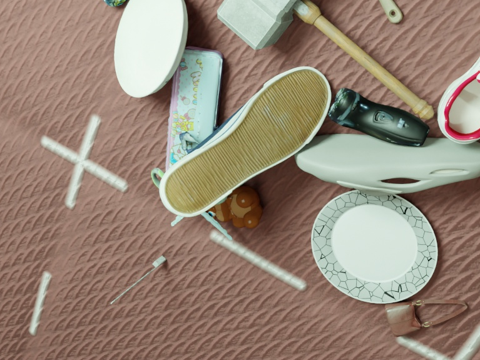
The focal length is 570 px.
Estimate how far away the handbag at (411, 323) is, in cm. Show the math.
Edges: (387, 320), (468, 308)
Physical size across the line of sight ≈ 12.6 cm
Size in pixels = sqrt((468 - 387)^2 + (320 - 308)^2) = 82 px
Distance from the camera = focal length * physical size / size in pixels = 570 * 12.6 / 82 = 87.6 cm
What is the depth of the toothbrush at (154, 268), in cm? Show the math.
Edges: (109, 304), (165, 257)
Physical size across the line of sight ≈ 12.2 cm
Size in pixels = sqrt((165 - 109)^2 + (304 - 257)^2) = 73 px
Distance from the camera = focal length * physical size / size in pixels = 570 * 12.2 / 73 = 95.3 cm
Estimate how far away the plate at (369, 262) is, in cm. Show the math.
Edges: (310, 245), (438, 245)
Physical size across the line of sight ≈ 19.6 cm
Size in pixels = 438 - 310 = 128 px
Distance from the camera = focal length * physical size / size in pixels = 570 * 19.6 / 128 = 87.3 cm
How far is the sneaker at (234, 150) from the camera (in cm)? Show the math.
Edges: (171, 213), (325, 78)
Physical size across the line of sight ≈ 30.2 cm
Size in pixels = sqrt((325 - 171)^2 + (213 - 78)^2) = 205 px
Distance from the camera = focal length * physical size / size in pixels = 570 * 30.2 / 205 = 84.0 cm
